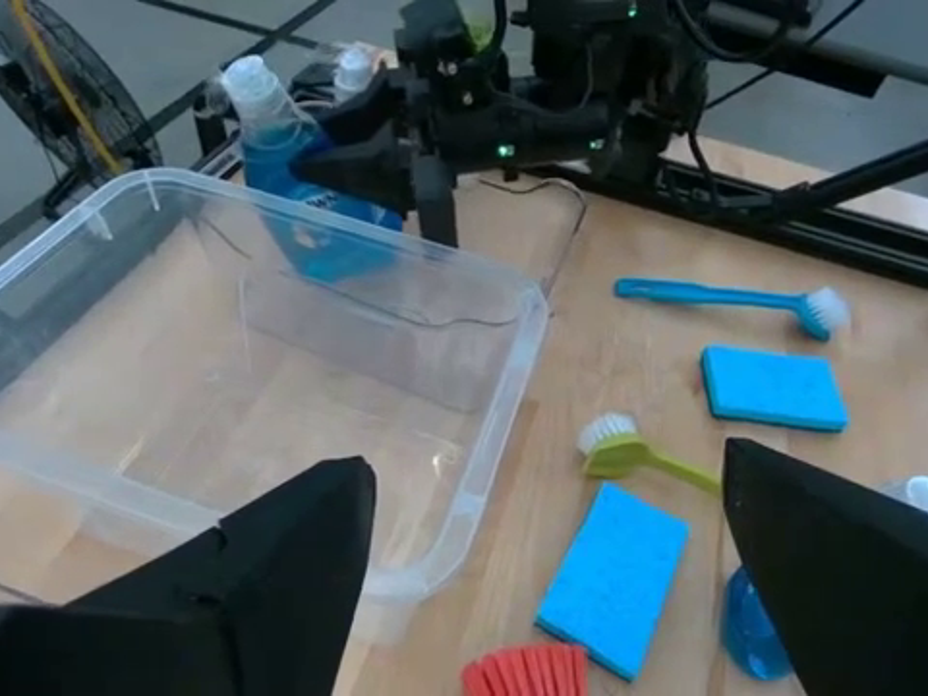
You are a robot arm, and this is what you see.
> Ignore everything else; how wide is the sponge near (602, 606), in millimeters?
approx. 62 mm
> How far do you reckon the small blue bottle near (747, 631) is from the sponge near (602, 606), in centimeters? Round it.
approx. 8 cm
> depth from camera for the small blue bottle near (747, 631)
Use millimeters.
approx. 354 mm
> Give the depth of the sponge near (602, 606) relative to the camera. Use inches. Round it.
approx. 14 in
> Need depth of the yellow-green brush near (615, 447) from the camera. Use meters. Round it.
approx. 0.41 m
